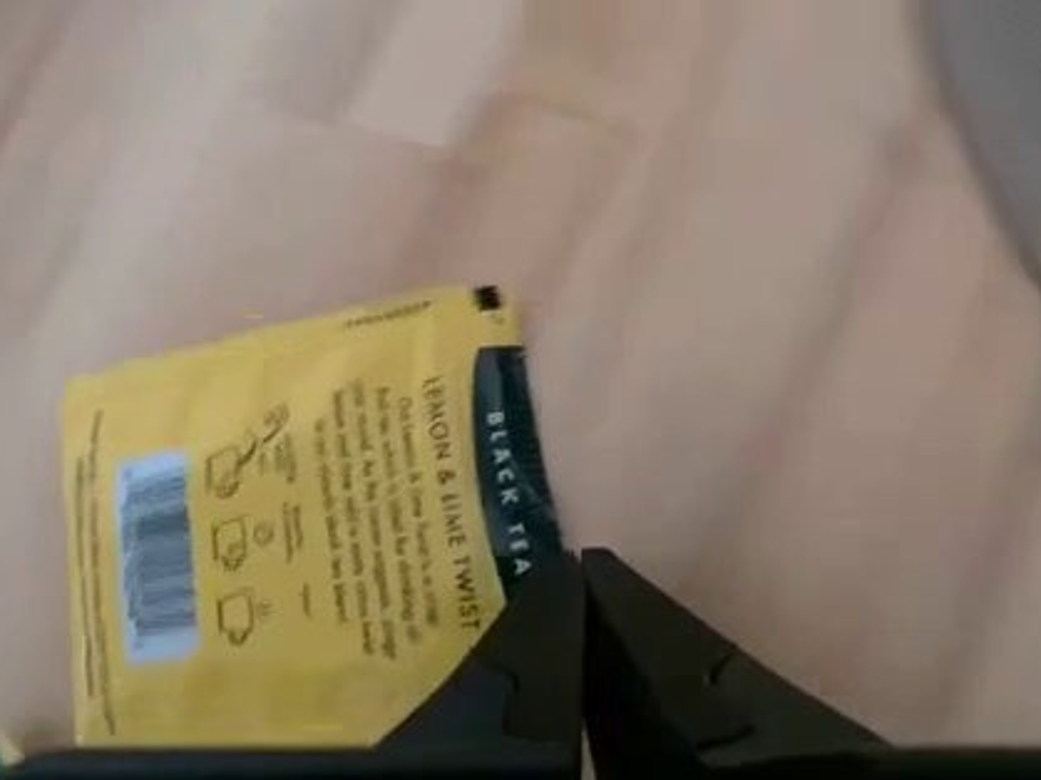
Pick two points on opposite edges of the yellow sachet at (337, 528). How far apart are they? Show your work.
Real size: about 7.1 cm
Endpoints: (70, 580), (544, 489)
Size in pixels = sqrt((544 - 70)^2 + (580 - 489)^2) = 483 px
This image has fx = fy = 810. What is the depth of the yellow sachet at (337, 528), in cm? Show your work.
Distance = focal length * real size / size in pixels = 810 * 7.1 / 483 = 11.9 cm
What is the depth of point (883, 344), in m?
0.10
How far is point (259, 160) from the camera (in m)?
0.13
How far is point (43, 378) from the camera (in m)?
0.13
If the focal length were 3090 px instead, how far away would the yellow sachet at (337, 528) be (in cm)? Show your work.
Distance = focal length * real size / size in pixels = 3090 * 7.1 / 483 = 45.4 cm
